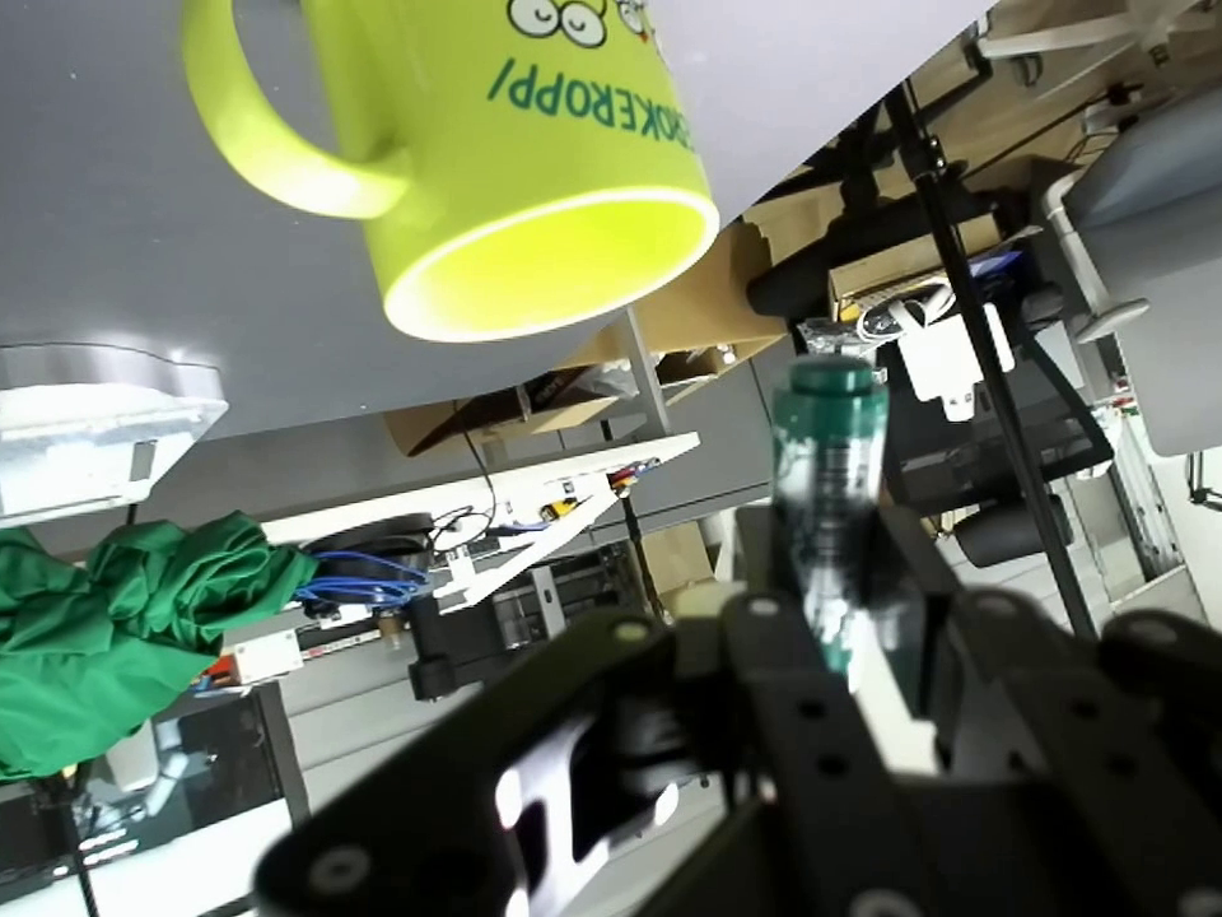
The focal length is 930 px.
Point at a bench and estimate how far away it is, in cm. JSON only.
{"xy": [71, 256], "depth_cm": 34.4}
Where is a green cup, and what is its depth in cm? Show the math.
Position in the image: (503, 167)
Endpoints: (236, 171), (705, 171)
Apparent size = 705 - 236 = 469 px
Physical size ≈ 10.0 cm
Distance = focal length * physical size / apparent size = 930 * 10.0 / 469 = 19.8 cm
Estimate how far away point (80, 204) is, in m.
0.312
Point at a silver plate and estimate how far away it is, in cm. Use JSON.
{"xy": [33, 438], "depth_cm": 45.9}
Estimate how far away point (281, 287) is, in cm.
42.3
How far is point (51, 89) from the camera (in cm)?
25.5
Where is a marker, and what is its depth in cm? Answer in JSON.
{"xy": [828, 464], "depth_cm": 15.4}
